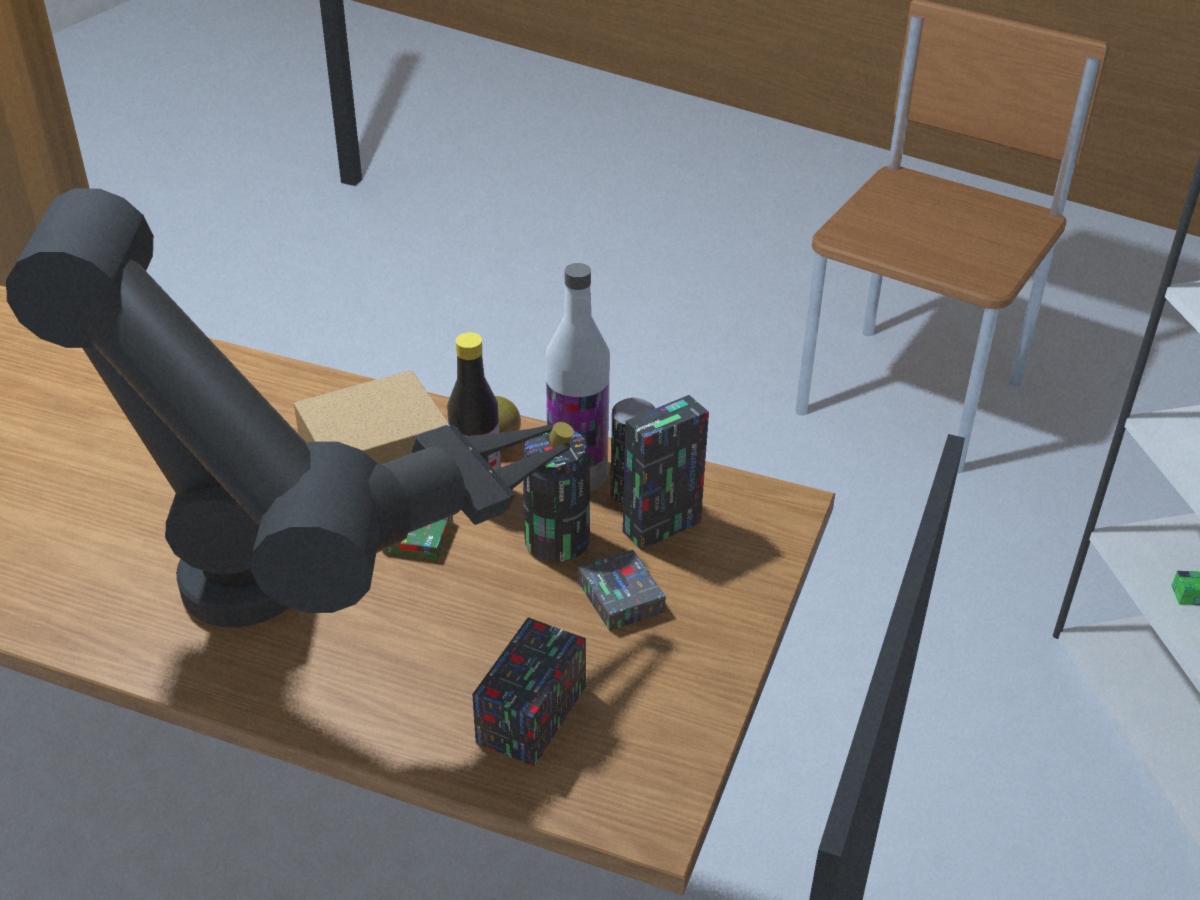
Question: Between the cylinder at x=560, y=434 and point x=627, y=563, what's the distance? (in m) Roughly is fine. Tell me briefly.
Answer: Straight line: 0.2 meters.

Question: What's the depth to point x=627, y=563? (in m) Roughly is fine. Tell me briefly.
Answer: About 1.6 meters from the camera.

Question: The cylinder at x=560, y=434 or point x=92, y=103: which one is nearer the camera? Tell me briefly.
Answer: That's the cylinder at x=560, y=434.

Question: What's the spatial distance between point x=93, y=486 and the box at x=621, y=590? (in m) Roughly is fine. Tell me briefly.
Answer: Close to 0.7 meters.

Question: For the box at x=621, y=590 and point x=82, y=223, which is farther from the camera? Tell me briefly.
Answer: The box at x=621, y=590 is more distant.

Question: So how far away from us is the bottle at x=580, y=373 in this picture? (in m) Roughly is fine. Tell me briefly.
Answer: About 1.7 meters.

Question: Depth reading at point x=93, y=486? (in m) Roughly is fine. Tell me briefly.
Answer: 1.8 meters.

